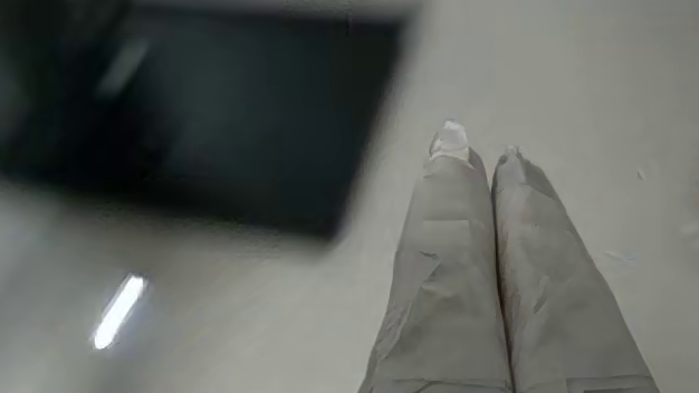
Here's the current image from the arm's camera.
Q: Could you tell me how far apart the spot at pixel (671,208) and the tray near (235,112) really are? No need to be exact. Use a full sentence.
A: The spot at pixel (671,208) and the tray near (235,112) are 32 cm apart.
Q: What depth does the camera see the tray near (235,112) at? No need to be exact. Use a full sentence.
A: Seen from the camera, the tray near (235,112) lies at a depth of 55 cm.
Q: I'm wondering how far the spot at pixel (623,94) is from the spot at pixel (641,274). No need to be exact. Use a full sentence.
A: From the spot at pixel (641,274) to the spot at pixel (623,94) it is 15 cm.
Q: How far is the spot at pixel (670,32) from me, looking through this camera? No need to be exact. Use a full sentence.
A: As far as I can tell, the spot at pixel (670,32) is 53 cm from the camera.
